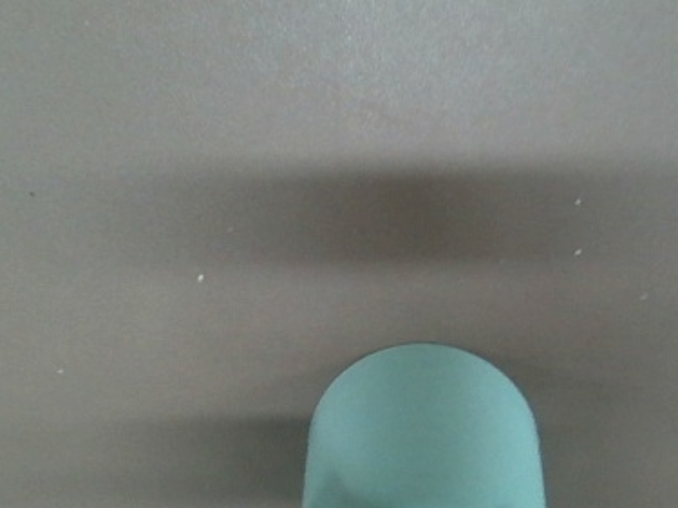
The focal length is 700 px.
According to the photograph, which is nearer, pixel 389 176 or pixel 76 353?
pixel 389 176

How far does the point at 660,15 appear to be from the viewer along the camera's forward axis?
18.9cm

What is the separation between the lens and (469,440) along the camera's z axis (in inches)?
6.77

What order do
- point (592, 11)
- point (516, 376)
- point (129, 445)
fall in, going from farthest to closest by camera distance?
point (129, 445) > point (516, 376) > point (592, 11)

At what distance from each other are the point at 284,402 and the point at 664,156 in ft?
0.454

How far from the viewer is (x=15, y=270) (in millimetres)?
229

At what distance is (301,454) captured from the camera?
0.230m

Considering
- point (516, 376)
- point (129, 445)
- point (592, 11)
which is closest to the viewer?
point (592, 11)

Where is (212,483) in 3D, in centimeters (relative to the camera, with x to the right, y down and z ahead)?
(-4.2, 7.7, 23.6)

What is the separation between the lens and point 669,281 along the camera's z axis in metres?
0.202

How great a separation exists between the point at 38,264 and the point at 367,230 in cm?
10.4

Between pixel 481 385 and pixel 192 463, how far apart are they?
0.102 m

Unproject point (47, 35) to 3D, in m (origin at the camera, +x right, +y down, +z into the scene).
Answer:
(-0.083, -0.063, 0.213)

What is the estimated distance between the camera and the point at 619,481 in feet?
0.713

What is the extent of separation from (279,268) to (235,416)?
52mm

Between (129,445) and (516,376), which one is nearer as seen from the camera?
(516,376)

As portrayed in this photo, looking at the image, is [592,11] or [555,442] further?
[555,442]

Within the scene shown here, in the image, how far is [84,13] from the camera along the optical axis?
210 millimetres

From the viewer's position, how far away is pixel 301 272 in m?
0.217

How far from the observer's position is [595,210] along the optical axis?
7.93 inches

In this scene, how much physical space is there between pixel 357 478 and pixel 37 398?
0.128m

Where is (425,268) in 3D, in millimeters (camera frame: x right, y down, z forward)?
(27, 5, 212)

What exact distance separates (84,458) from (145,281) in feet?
0.221
